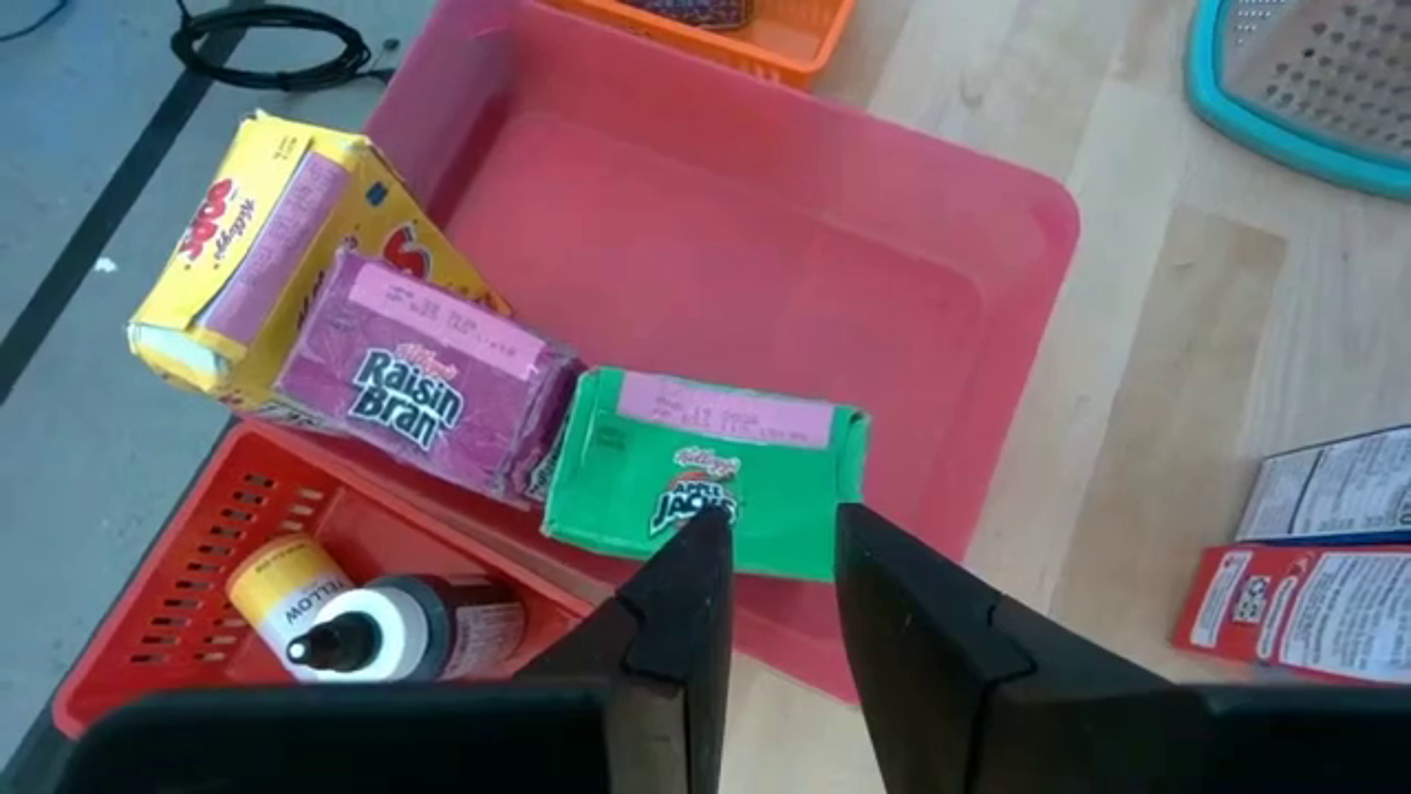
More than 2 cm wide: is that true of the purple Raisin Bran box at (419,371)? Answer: yes
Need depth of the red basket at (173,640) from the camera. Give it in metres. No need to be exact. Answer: Roughly 0.25 m from the viewpoint.
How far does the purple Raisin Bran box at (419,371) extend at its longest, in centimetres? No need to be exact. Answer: Probably 7 cm.
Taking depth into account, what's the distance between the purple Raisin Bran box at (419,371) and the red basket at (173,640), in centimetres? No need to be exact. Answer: I get 17 cm.
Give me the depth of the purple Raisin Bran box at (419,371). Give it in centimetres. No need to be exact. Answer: 18 cm.
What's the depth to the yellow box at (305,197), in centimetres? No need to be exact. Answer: Its depth is about 19 cm.
